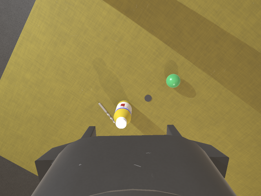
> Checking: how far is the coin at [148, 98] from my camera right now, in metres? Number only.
0.522
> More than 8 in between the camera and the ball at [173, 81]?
Yep
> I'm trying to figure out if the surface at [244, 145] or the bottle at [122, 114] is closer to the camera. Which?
bottle at [122, 114]
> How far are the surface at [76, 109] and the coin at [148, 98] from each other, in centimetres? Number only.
25.6
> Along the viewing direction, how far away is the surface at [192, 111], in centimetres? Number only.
53.3
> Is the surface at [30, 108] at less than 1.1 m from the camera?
Yep
